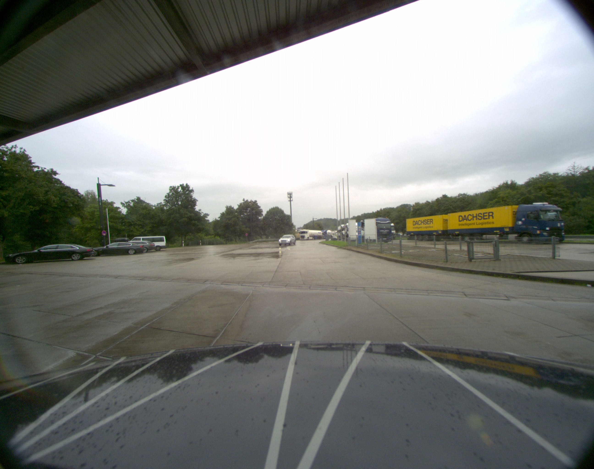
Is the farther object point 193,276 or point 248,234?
point 248,234

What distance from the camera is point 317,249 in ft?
76.7

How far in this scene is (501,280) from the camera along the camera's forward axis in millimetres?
6564

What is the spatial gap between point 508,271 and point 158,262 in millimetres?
18736

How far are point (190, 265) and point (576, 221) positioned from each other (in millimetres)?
49408

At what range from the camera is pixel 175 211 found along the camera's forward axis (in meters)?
39.9

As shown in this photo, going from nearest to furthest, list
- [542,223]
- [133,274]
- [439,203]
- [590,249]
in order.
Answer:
[133,274] < [590,249] < [542,223] < [439,203]

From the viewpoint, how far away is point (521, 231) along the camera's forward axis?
2090 cm

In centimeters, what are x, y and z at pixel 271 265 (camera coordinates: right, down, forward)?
(-148, 159, 1151)

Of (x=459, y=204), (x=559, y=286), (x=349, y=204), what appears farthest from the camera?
(x=459, y=204)

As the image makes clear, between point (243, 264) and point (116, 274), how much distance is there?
232 inches

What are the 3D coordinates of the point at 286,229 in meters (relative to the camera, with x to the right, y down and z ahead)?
(-3.75, -2.17, 65.11)

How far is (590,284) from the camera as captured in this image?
211 inches

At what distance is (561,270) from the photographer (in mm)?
7227

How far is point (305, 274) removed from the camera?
8.77 m

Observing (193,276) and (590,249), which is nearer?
(193,276)

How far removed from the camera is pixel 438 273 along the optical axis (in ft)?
27.0

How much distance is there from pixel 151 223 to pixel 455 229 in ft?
168

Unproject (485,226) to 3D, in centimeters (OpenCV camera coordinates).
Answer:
(2184, -118, 2432)

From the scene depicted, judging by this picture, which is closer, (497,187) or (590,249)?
(590,249)

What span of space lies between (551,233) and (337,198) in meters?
24.8

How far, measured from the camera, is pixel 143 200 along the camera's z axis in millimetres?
74817

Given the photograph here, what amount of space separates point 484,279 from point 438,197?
58.0m
